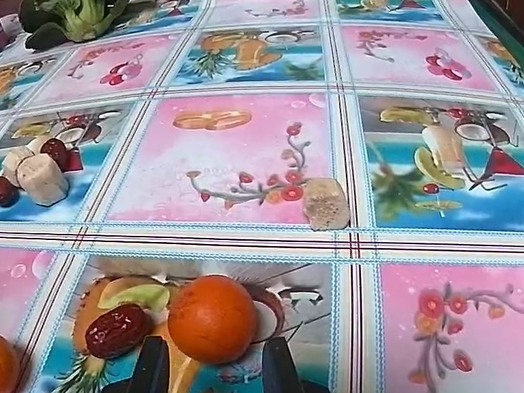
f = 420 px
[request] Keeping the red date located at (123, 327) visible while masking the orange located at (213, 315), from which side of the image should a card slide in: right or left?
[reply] right
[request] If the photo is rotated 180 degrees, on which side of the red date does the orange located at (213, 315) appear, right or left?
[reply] left
